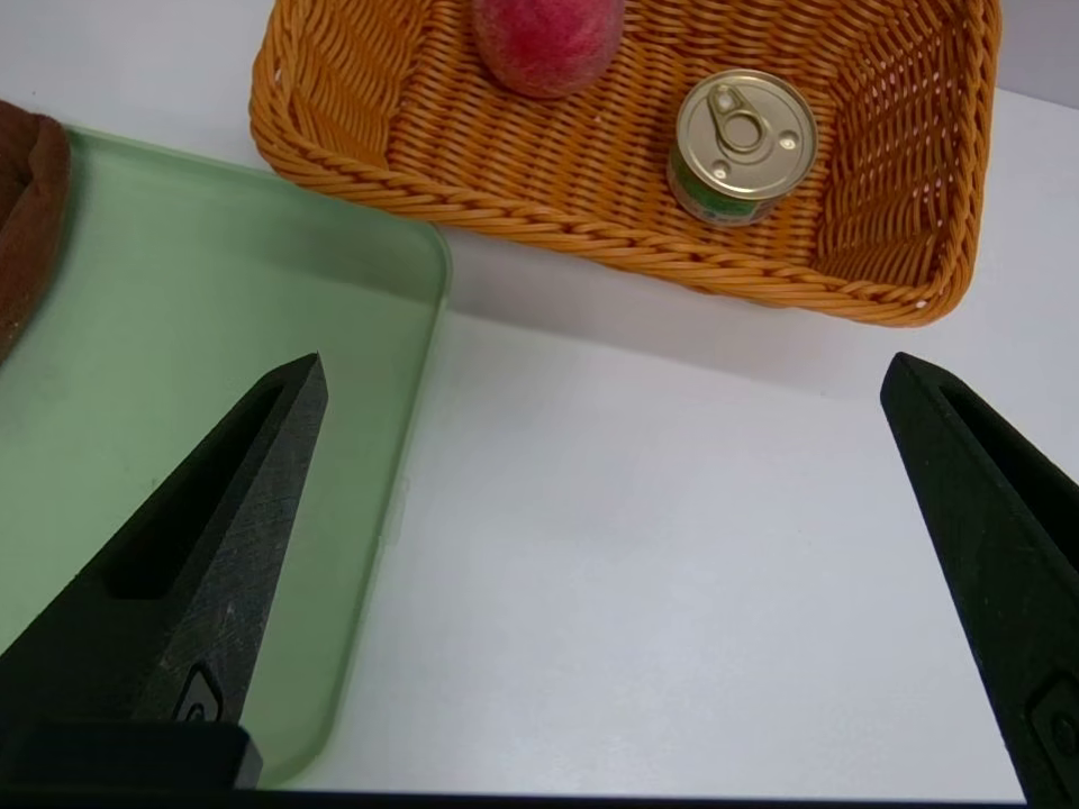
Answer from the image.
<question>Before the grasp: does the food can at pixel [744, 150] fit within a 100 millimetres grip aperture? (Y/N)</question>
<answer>Y</answer>
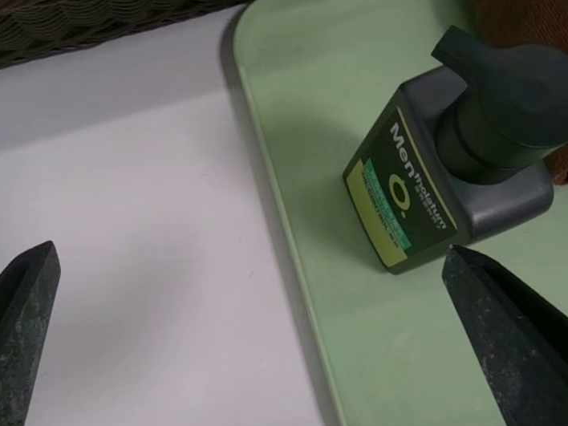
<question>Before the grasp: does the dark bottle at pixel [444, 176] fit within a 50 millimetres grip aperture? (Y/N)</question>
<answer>N</answer>
